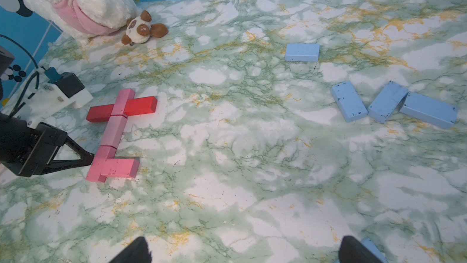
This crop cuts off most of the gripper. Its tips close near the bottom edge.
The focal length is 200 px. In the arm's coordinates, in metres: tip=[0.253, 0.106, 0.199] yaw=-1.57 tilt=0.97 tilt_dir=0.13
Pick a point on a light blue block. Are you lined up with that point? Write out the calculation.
Light blue block: pixel (428, 109)
Where the gripper would land if it went straight down: (265, 249)
Error right in the picture ≈ 0.238 m
Error up in the picture ≈ 0.166 m
Picture right, in the arm's axes = (cos(yaw), sin(yaw)) = (cos(-1.57), sin(-1.57)) = (0.001, -1.000)
Picture up, in the arm's axes = (-sin(yaw), cos(yaw)) = (1.000, 0.001)
Move = error right × picture right + error up × picture up = 0.238 × (0.001, -1.000) + 0.166 × (1.000, 0.001) = (0.166, -0.238) m
New position = tip + move = (0.253, 0.106) + (0.166, -0.238) = (0.419, -0.132) m
Length of the move = √(0.166² + (-0.238)²) = 0.290 m
Lined up (within 0.02 m)? 0.290 ≥ 0.02, so no
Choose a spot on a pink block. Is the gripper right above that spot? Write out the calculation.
Pink block: pixel (126, 93)
Where the gripper would land if it went straight down: (265, 249)
Error right in the picture ≈ -0.277 m
Error up in the picture ≈ 0.266 m
Picture right, in the arm's axes = (cos(yaw), sin(yaw)) = (cos(-1.57), sin(-1.57)) = (0.001, -1.000)
Picture up, in the arm's axes = (-sin(yaw), cos(yaw)) = (1.000, 0.001)
Move = error right × picture right + error up × picture up = -0.277 × (0.001, -1.000) + 0.266 × (1.000, 0.001) = (0.266, 0.277) m
New position = tip + move = (0.253, 0.106) + (0.266, 0.277) = (0.519, 0.383) m
Length of the move = √(0.266² + 0.277²) = 0.384 m
Lined up (within 0.02 m)? 0.384 ≥ 0.02, so no
